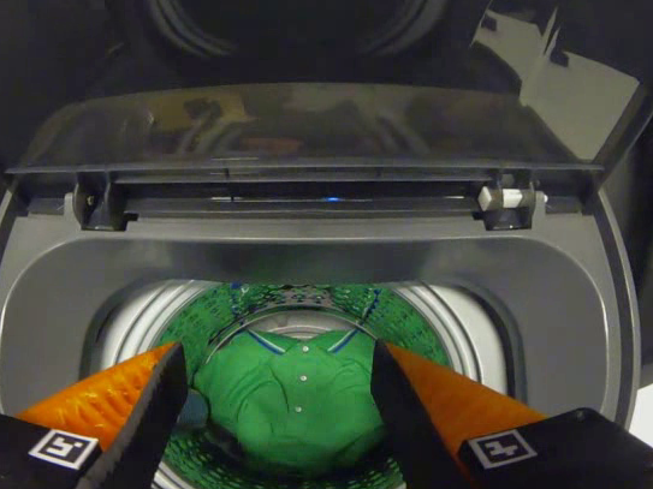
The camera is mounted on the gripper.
distance from camera to the drum at pixel (458, 327): 27 centimetres.
pixel (464, 43) camera range: 13 centimetres.
camera-to-pixel (137, 24) distance: 11 centimetres.
distant one of pixel (345, 161), pixel (459, 258): Pixel (459, 258).
pixel (449, 201) or pixel (255, 53) in front: Pixel (255, 53).
dist pixel (137, 24) to the drum at pixel (458, 327): 28 centimetres.
